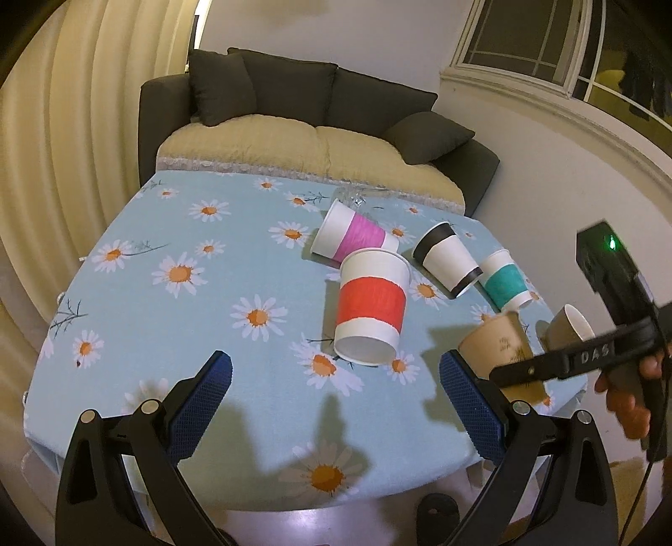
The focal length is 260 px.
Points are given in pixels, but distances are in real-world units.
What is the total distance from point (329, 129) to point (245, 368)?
3.645ft

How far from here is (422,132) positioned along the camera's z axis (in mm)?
921

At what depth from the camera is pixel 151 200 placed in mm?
318

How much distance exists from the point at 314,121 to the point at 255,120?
337 millimetres

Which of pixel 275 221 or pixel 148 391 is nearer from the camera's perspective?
pixel 148 391

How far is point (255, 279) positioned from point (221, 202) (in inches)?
6.85

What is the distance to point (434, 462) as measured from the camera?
0.560ft

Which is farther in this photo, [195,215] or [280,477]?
[195,215]

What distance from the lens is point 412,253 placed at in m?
0.366

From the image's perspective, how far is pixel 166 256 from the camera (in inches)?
9.96

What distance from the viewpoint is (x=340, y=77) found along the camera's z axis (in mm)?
966

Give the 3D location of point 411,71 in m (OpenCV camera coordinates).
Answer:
(0.417, -1.180, 1.060)

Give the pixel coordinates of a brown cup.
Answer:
(566, 332)

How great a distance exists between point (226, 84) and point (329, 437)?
106.7cm

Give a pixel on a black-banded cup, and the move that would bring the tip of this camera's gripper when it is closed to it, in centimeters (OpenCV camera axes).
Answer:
[450,264], offset (15.0, -5.7, 19.3)

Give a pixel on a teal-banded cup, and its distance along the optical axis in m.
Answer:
(503, 283), 0.331 m

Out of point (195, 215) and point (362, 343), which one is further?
point (195, 215)

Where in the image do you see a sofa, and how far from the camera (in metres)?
[315, 138], 0.869 metres

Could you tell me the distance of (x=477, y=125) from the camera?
0.915 meters

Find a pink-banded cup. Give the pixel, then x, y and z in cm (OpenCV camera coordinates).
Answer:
[357,239], at (2.2, -4.6, 28.6)

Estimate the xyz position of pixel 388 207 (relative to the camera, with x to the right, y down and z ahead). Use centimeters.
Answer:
(10.2, -14.7, 49.8)

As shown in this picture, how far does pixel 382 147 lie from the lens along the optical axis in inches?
37.96

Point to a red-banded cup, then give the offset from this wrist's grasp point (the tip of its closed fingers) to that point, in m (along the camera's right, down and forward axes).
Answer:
[371,308], offset (0.028, -0.013, 0.075)
